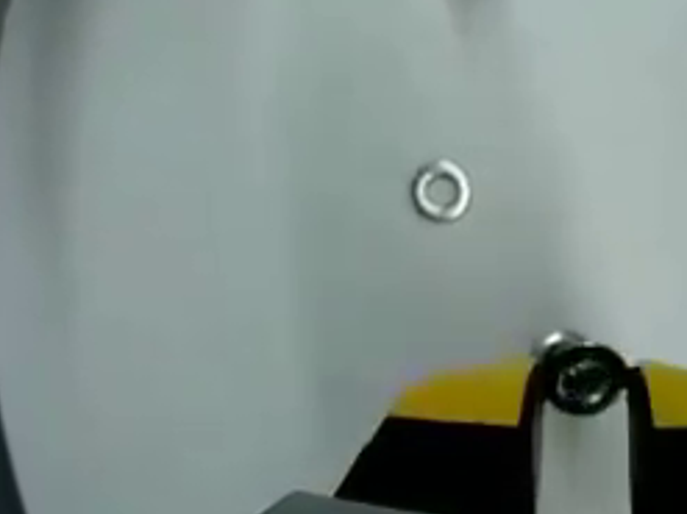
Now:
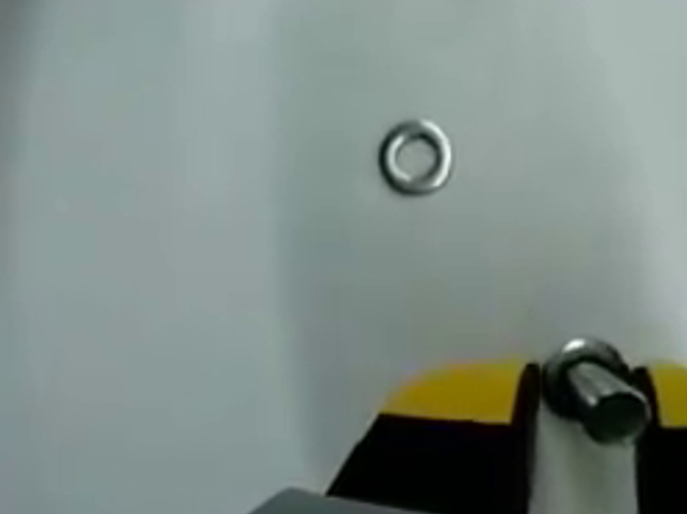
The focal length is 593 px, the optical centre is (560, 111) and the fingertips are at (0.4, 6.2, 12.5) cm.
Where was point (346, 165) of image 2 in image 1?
[375, 197]
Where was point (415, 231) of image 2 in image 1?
[436, 254]
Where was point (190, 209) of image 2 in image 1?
[238, 230]
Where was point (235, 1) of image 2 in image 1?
[275, 50]
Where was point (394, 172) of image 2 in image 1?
[423, 204]
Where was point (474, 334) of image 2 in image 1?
[483, 334]
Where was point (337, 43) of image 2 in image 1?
[370, 93]
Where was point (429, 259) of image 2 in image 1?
[448, 277]
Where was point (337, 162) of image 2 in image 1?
[366, 194]
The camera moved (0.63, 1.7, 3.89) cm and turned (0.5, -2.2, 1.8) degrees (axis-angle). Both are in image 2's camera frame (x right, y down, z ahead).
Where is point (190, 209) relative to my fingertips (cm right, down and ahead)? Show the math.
Same point in image 1: (238, 230)
Lens distortion: too large to triangulate
Depth by eye ≈ 13.9 cm
Right of the camera ≈ -10.2 cm
Down from the camera ≈ 2.7 cm
Offset = (right, down, depth) − fingertips = (-10.2, 2.7, 13.9) − (0.4, 6.2, 12.5) = (-10.6, -3.5, 1.4) cm
Between the fingers? no
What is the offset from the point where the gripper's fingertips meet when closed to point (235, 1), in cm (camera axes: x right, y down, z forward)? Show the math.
Same point in image 1: (275, 50)
Lens distortion: too large to triangulate
Depth by eye ≈ 16.1 cm
Right of the camera ≈ -10.1 cm
Down from the camera ≈ -3.4 cm
Offset = (right, down, depth) − fingertips = (-10.1, -3.4, 16.1) − (0.4, 6.2, 12.5) = (-10.5, -9.6, 3.6) cm
Between the fingers? no
